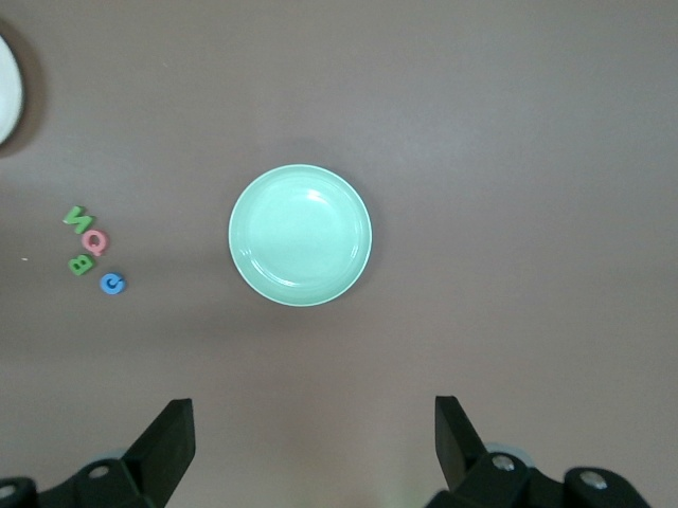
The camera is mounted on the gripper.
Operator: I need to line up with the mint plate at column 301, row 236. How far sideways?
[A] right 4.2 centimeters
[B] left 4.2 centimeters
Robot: [B] left 4.2 centimeters
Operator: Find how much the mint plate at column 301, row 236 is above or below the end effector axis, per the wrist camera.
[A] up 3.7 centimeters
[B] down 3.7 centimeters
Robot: [A] up 3.7 centimeters
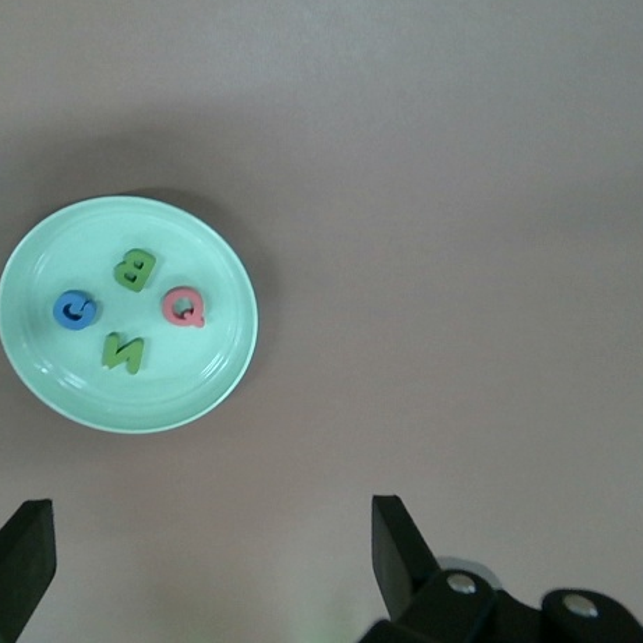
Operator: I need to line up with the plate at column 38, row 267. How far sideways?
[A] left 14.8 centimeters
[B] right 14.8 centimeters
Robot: [A] left 14.8 centimeters
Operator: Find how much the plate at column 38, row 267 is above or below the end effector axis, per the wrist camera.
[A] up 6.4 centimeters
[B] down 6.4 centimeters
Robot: [A] up 6.4 centimeters
